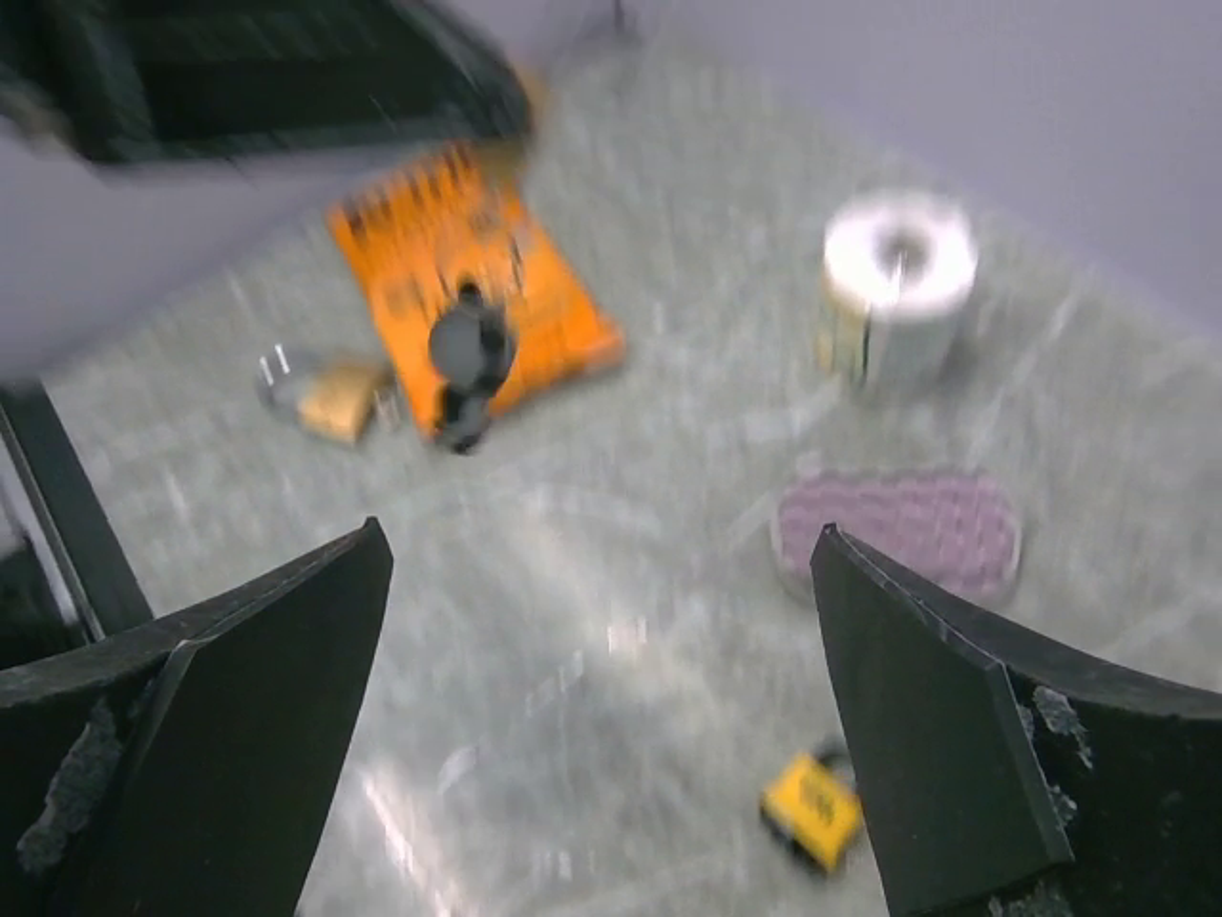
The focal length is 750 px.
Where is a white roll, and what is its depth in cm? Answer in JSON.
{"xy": [902, 256], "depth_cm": 49.8}
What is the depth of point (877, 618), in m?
0.113
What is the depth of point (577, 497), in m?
0.538
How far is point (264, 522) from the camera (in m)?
0.555
